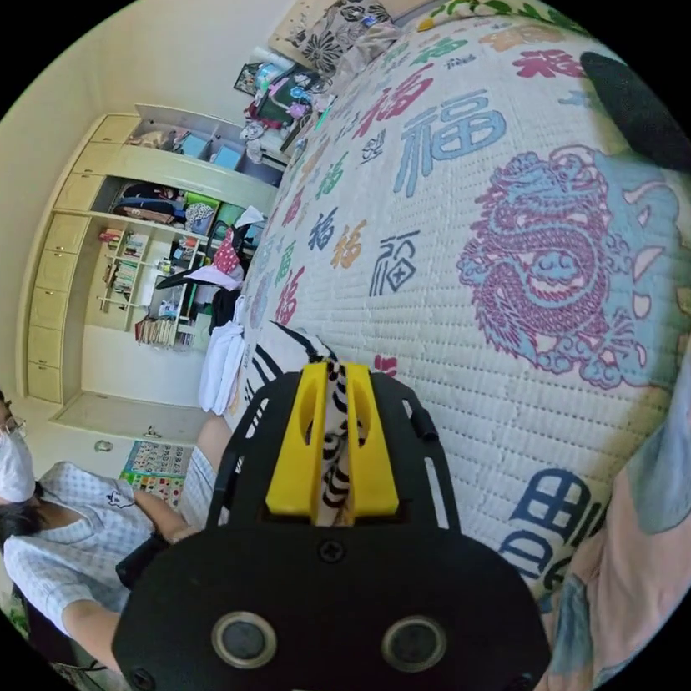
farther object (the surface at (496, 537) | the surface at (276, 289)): The surface at (276, 289)
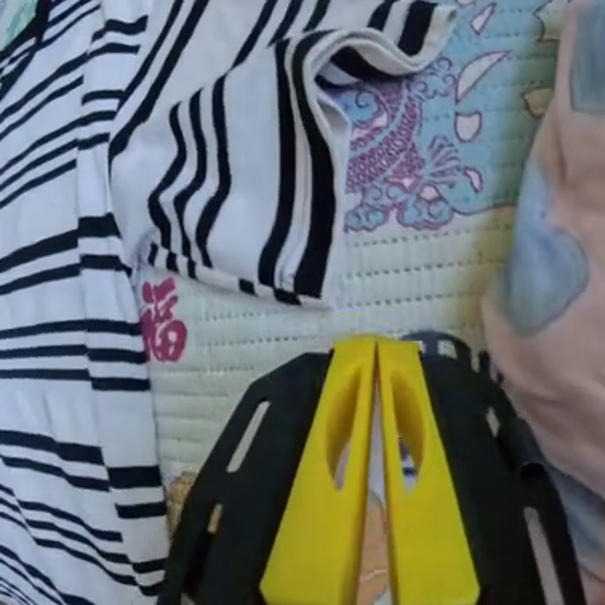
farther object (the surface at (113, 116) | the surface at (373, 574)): The surface at (113, 116)
